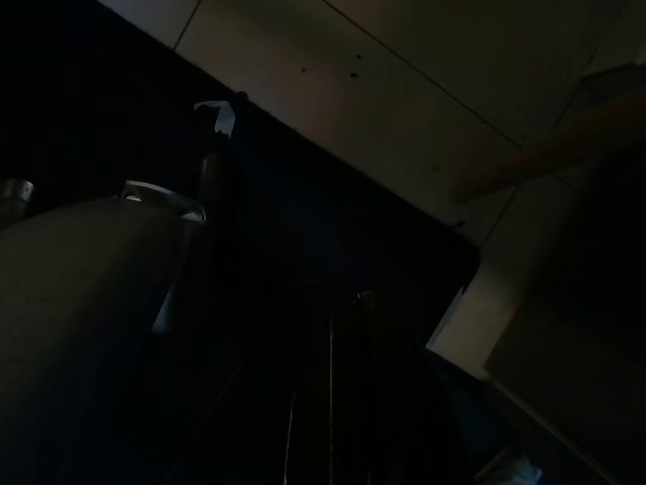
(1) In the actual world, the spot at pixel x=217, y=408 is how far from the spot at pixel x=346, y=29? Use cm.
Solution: Straight line: 58.0 cm.
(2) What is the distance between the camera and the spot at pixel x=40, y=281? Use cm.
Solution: The spot at pixel x=40, y=281 sits about 13.1 cm away.
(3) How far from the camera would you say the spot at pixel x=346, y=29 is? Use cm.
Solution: That's 57.3 cm.
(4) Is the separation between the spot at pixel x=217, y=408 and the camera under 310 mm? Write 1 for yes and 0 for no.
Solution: 0
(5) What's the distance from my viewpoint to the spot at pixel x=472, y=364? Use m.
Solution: It's about 0.655 m away.
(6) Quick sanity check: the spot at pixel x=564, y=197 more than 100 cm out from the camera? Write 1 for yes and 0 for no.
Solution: 0
